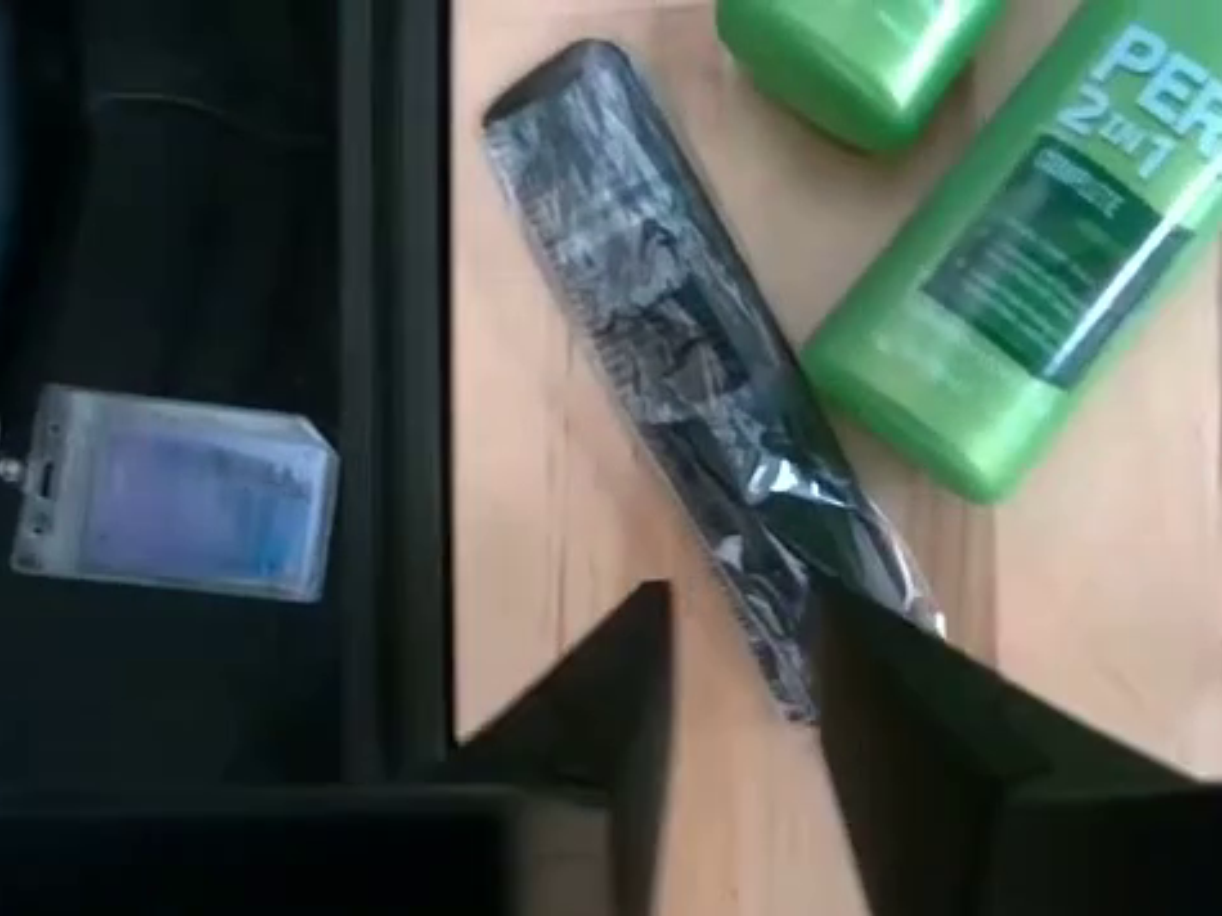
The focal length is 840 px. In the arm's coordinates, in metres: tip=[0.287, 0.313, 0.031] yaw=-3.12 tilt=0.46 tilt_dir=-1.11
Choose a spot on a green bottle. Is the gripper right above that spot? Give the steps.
Green bottle: pixel (1174, 93)
Going straight down, the gripper lands at: (767, 591)
Error right in the image ≈ 0.058 m
Error up in the image ≈ 0.070 m
Image right, in the arm's axes = (cos(yaw), sin(yaw)) = (cos(-3.12), sin(-3.12)) = (-1.000, -0.022)
Image up, in the arm's axes = (-sin(yaw), cos(yaw)) = (0.022, -1.000)
Move = error right * image right + error up * image up = 0.058 * (-1.000, -0.022) + 0.070 * (0.022, -1.000) = (-0.056, -0.071) m
New position = tip + move = (0.287, 0.313) + (-0.056, -0.071) = (0.231, 0.242) m
Length of the move = sqrt((-0.056)^2 + (-0.071)^2) = 0.090 m
Lined up (within 0.02 m)? 0.090 >= 0.02, so no
